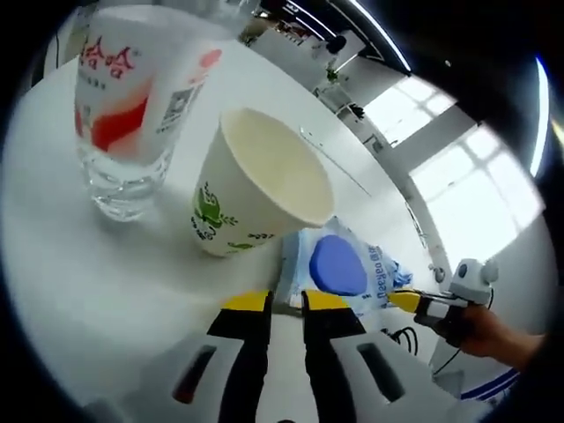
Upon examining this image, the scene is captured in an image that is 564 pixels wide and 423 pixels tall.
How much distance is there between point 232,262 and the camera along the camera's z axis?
0.425 feet

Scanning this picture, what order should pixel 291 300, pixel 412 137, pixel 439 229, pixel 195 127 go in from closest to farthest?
1. pixel 291 300
2. pixel 195 127
3. pixel 439 229
4. pixel 412 137

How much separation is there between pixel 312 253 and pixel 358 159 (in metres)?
0.571

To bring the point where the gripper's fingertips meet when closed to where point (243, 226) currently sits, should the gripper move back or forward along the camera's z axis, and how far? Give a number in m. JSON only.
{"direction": "back", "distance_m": 0.041}

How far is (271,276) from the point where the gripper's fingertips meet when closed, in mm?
26

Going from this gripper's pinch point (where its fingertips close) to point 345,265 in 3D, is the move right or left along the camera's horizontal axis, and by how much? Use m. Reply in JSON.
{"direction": "right", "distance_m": 0.072}

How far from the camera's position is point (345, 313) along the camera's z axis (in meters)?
0.077

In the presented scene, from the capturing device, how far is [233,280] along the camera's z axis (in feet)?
0.402

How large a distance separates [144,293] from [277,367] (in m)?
0.105

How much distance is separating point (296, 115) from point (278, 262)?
367mm

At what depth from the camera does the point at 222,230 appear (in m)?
0.091

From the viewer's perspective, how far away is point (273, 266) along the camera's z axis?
15.4 cm

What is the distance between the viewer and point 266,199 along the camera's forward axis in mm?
67

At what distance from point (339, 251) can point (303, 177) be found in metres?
0.136

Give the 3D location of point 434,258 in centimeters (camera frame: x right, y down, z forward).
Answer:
(147.4, 48.1, 138.7)

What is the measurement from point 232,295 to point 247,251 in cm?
3.9

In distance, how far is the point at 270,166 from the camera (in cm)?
10.4

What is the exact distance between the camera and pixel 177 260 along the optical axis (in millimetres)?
102

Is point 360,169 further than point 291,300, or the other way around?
point 360,169

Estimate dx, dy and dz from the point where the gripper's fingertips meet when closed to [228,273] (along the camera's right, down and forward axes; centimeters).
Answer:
(-4.0, -0.6, -0.1)

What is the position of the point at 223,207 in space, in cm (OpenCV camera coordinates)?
(-2.9, -0.1, 8.0)

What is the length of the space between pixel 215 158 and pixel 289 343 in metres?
0.141

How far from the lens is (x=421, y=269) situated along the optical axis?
67.8 centimetres

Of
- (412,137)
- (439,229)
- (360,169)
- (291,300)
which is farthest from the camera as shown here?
(412,137)

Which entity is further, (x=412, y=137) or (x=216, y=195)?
(x=412, y=137)

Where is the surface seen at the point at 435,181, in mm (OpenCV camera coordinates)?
(2181, -422, 2079)
